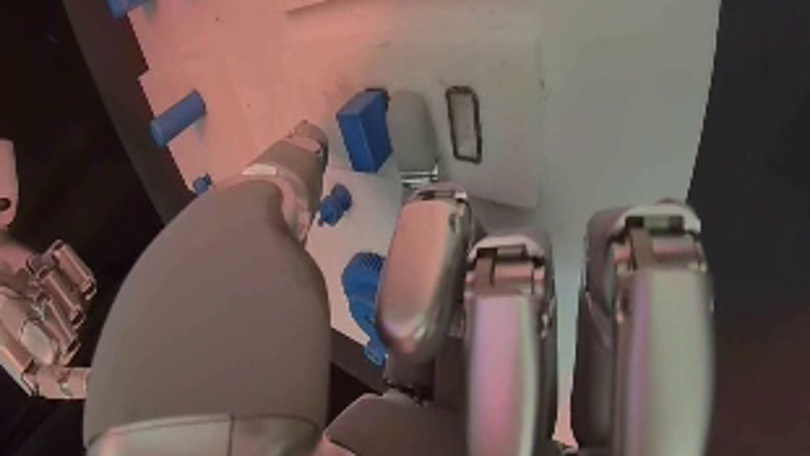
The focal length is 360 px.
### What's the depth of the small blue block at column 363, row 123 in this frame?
132 mm

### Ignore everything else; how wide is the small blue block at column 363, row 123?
19 mm

